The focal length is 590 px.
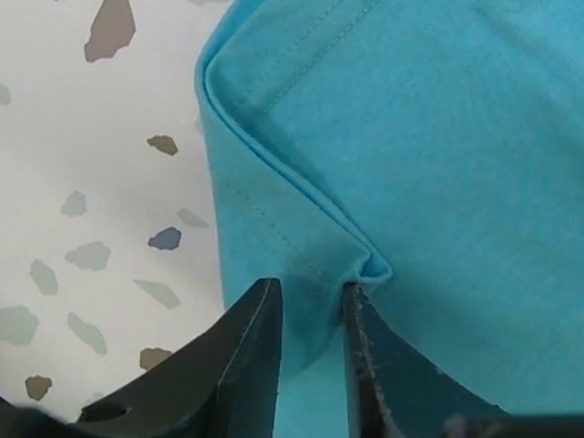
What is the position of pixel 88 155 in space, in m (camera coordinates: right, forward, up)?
(-0.058, 0.171, 0.018)

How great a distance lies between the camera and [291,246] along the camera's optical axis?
0.506ft

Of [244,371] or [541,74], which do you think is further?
[541,74]

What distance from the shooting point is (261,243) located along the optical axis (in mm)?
157

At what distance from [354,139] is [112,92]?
2.69 inches

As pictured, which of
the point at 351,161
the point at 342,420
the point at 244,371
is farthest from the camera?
the point at 342,420

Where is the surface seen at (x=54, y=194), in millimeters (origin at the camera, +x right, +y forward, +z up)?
(-70, 179, 7)

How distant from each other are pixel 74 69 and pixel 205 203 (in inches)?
2.01

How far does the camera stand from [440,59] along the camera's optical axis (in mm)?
133

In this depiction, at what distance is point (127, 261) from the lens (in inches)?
7.02

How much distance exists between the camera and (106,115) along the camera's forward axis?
0.543ft

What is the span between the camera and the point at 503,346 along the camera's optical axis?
0.150 meters

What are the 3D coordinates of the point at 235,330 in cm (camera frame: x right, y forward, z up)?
(-1.0, 10.9, -2.0)

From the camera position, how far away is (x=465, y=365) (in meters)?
0.155

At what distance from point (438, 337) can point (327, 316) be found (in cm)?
3.0

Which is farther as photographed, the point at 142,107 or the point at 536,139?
the point at 142,107

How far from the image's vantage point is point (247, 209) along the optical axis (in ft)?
0.512

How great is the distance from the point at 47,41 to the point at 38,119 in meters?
0.023

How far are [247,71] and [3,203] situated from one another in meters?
0.092

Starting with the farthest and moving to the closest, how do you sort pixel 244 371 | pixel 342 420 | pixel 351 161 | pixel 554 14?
pixel 342 420 → pixel 351 161 → pixel 554 14 → pixel 244 371

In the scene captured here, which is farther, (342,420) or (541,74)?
(342,420)

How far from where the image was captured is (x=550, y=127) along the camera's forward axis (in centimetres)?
13.0

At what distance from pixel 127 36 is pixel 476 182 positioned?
9.8 centimetres
